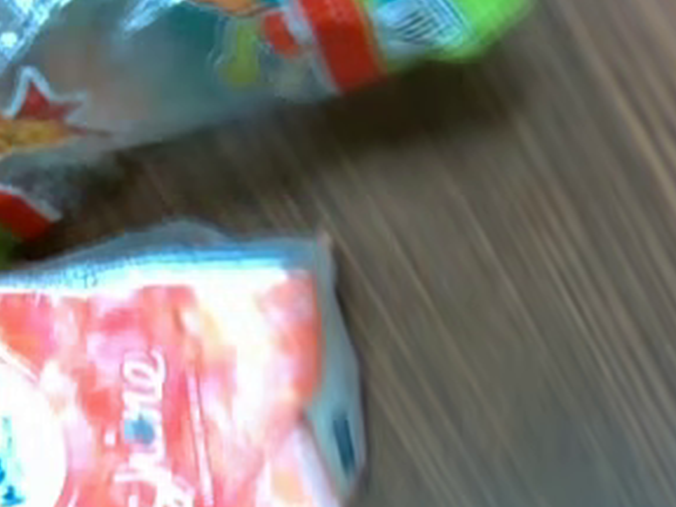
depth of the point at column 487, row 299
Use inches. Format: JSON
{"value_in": 5.9}

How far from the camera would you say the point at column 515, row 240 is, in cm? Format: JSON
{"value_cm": 14.7}

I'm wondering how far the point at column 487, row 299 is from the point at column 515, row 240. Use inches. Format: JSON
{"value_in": 0.5}

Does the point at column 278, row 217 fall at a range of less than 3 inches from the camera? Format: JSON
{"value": false}

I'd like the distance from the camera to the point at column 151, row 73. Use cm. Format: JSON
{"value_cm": 11.0}

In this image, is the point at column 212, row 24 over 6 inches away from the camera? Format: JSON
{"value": false}

